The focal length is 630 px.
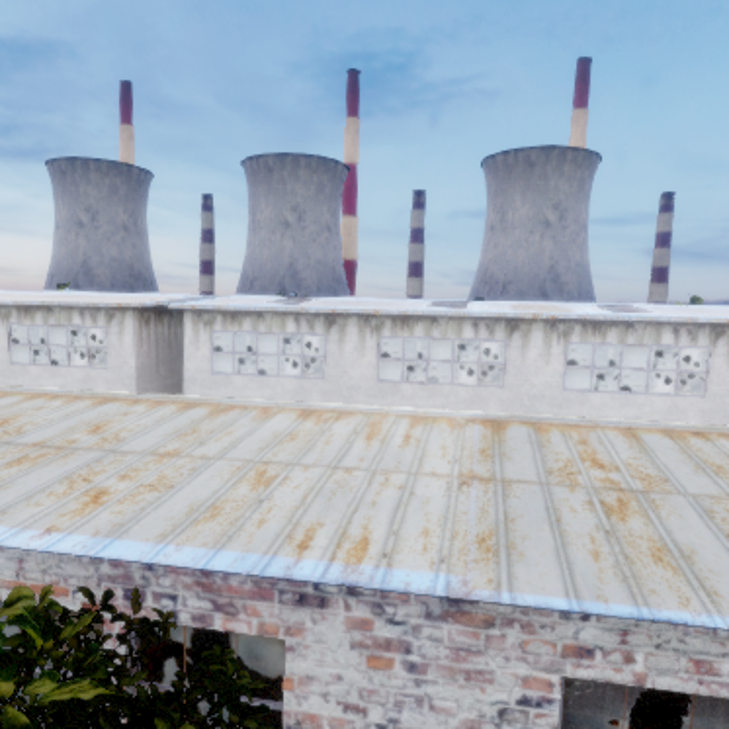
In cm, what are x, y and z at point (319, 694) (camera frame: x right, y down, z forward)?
(-44, 325, 586)

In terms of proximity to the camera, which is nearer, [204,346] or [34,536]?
[34,536]

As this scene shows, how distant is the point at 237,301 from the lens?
31713mm

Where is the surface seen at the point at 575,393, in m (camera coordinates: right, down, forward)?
(8.92, 1.36, 26.76)

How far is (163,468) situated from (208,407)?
3458 mm

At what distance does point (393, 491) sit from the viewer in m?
7.74

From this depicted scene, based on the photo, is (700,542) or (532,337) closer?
(700,542)

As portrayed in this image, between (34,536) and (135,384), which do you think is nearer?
(34,536)

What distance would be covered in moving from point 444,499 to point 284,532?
2.08 meters

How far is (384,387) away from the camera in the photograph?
1111 inches

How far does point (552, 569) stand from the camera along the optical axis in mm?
5832

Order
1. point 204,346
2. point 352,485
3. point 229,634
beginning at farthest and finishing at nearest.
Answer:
point 204,346
point 229,634
point 352,485

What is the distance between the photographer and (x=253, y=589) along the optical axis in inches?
234

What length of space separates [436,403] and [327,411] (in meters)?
16.6

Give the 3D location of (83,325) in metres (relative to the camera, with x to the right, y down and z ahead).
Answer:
(-13.92, -1.81, 30.77)

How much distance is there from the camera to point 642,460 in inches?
358

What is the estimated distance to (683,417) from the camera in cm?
2603

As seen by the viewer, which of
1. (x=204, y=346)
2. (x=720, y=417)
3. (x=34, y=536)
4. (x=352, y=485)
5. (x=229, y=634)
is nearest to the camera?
(x=34, y=536)

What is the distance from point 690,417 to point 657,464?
19417 mm

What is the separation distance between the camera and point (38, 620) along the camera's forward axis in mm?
2554

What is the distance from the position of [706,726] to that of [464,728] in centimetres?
867

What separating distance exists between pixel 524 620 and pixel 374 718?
5.80 ft

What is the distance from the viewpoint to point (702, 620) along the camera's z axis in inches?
198
